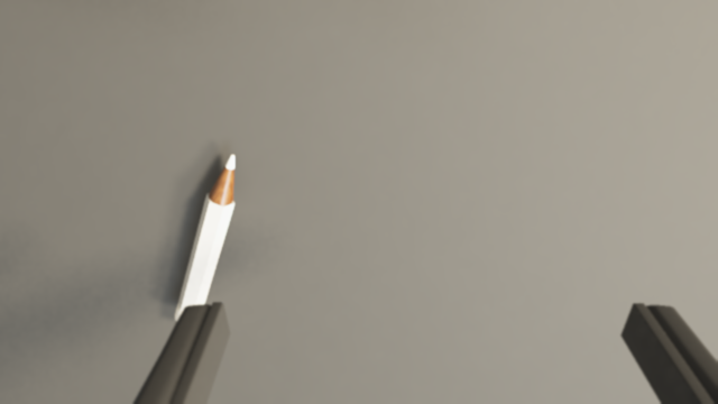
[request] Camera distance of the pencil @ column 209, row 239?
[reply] I'd say 0.180 meters.
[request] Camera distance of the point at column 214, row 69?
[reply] I'd say 0.156 meters.
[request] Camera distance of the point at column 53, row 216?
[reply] I'd say 0.192 meters.
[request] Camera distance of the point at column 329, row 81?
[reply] I'd say 0.155 meters.
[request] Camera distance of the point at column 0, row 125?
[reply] I'd say 0.172 meters.
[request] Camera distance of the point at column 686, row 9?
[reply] I'd say 0.137 meters.
